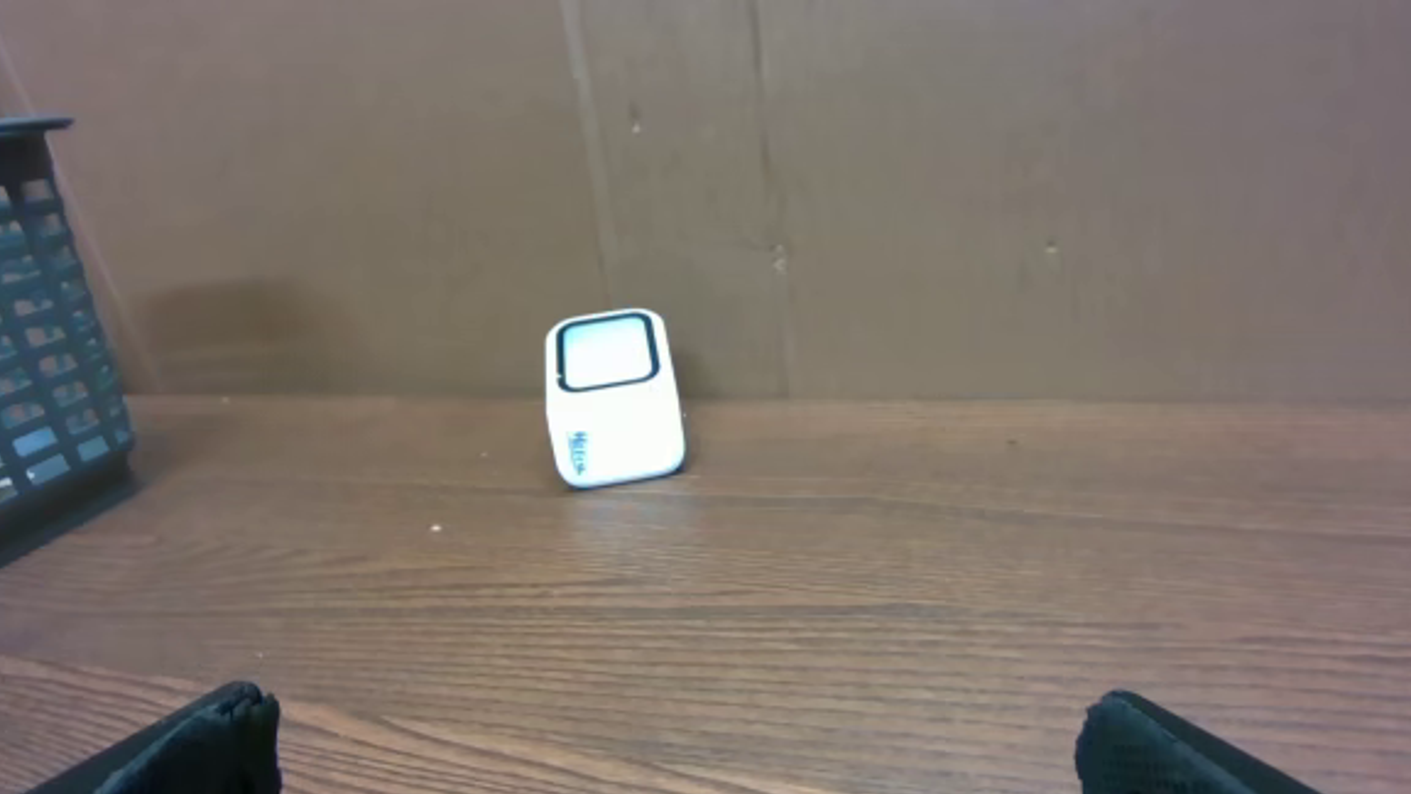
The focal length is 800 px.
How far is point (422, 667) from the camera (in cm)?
40.0
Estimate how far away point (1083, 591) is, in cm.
39.0
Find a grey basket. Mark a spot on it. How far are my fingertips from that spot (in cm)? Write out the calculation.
Where the fingertips would meet: pixel (701, 729), depth ≈ 9.5 cm
Grey basket: pixel (28, 415), depth ≈ 55.3 cm
Ahead = object depth - fingertip depth = 55.3 - 9.5 = 45.8 cm
Right of the fingertips ≈ -47.5 cm
Down from the fingertips ≈ -5.0 cm
Straight-line distance = √(ahead² + right² + down²) = √(45.8² + (-47.5)² + (-5.0)²) = 66.2 cm
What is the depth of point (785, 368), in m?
0.647
